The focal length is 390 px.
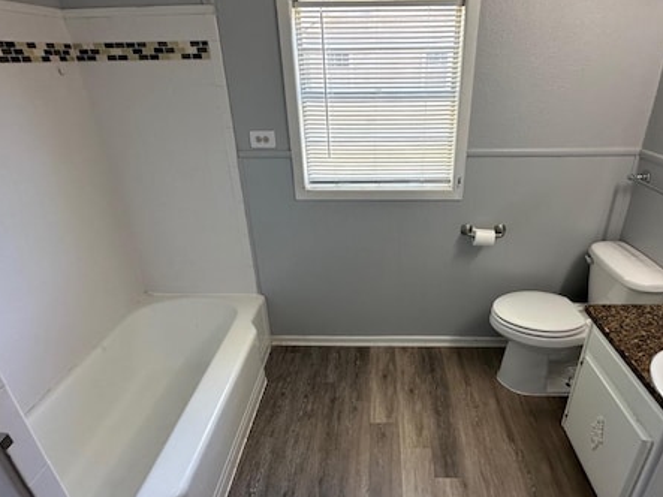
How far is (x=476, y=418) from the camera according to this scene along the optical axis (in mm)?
1804

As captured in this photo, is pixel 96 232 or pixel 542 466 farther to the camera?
pixel 96 232

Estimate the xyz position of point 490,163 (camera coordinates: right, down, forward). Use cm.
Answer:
(76, -41, 179)

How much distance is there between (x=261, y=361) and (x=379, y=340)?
0.67 meters

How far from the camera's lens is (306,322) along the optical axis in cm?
232

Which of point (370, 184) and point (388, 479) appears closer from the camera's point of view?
point (388, 479)

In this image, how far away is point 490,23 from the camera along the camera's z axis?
155 cm

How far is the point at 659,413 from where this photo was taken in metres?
1.02

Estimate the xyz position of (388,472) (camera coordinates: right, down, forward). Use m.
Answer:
(0.24, 0.90, 1.62)

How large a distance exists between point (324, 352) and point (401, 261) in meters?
0.72

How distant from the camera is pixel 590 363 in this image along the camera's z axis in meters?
1.38

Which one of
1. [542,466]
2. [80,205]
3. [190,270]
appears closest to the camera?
[542,466]

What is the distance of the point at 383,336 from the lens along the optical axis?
2297mm

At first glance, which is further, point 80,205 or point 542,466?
point 80,205

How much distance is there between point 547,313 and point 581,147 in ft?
2.59

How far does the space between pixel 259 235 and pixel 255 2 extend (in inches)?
42.1

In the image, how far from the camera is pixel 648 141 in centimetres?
163

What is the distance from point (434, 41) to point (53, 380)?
82.6 inches

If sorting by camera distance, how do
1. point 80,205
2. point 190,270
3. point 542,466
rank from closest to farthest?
point 542,466 < point 80,205 < point 190,270

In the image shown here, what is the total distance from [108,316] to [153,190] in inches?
25.5

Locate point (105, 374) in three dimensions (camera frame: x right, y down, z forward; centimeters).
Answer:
(-102, 58, 195)

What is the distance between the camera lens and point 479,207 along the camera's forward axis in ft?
6.22

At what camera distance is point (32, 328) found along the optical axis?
5.32 ft
